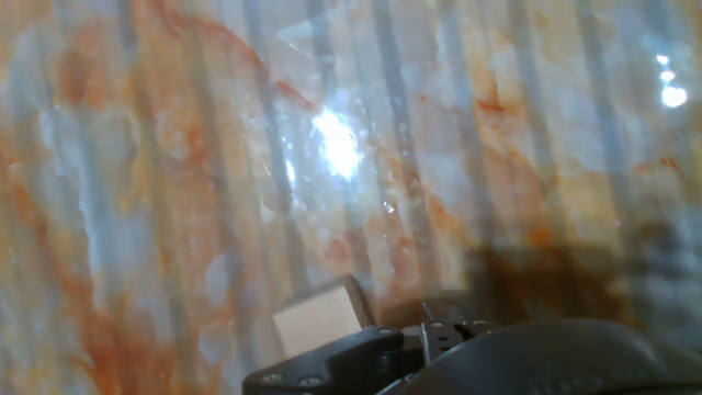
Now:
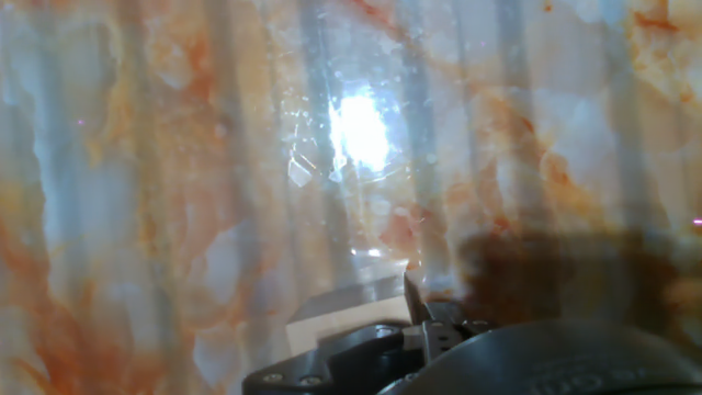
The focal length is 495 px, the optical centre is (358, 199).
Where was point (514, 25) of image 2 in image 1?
[403, 111]
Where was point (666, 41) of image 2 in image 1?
[498, 117]
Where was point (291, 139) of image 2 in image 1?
[260, 191]
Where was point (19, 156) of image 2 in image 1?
[68, 211]
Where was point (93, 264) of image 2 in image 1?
[125, 284]
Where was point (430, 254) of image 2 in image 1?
[358, 265]
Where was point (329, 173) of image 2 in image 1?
[287, 213]
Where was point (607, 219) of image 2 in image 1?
[469, 236]
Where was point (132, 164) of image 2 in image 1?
[150, 213]
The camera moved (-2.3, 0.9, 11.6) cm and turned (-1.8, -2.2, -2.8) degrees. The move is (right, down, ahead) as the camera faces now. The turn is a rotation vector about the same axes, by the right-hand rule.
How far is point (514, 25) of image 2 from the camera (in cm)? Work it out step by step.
Match in image 1: (403, 111)
Lens distortion: small
Without the rotation = (403, 111) rotated by (1.8, 2.2, 2.8) degrees = (427, 97)
Disparity in x = 427 - 514 = -87 px
Pixels from centre = 427 - 358 = 69 px
Depth = (focal length · move right - pixels from centre · move ahead) / disparity = (495 · (-2.3) - 69 · 11.6) / (-87) = (-1138.5 - 800.4) / (-87) = -1938.9 / (-87) = 22.3 cm
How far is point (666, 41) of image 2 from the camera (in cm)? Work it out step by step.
Match in image 1: (498, 117)
Lens distortion: small
Without the rotation = (498, 117) rotated by (1.8, 2.2, 2.8) degrees = (524, 107)
Disparity in x = 524 - 666 = -142 px
Pixels from centre = 524 - 358 = 166 px
Depth = (focal length · move right - pixels from centre · move ahead) / disparity = (495 · (-2.3) - 166 · 11.6) / (-142) = (-1138.5 - 1925.6) / (-142) = -3064.1 / (-142) = 21.6 cm
